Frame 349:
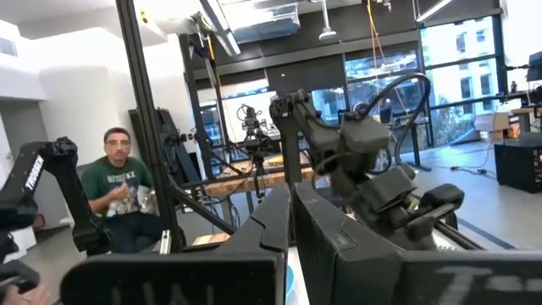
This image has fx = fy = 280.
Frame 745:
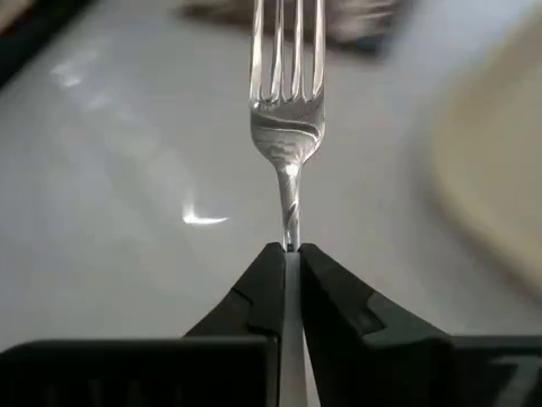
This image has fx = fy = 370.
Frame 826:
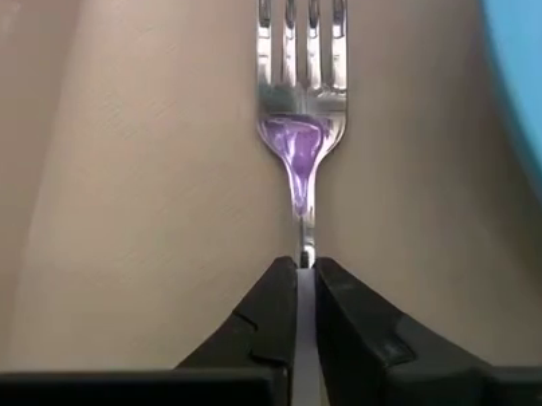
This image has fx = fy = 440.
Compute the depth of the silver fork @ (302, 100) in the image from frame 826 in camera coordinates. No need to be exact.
12 centimetres

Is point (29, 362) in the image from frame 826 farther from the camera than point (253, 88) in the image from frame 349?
no

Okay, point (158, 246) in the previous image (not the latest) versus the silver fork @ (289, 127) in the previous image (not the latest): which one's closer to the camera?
the silver fork @ (289, 127) in the previous image (not the latest)

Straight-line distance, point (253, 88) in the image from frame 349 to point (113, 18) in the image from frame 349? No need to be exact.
213 centimetres

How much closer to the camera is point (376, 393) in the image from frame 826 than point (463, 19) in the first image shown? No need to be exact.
415 centimetres

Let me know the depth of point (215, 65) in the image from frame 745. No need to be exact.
33 centimetres

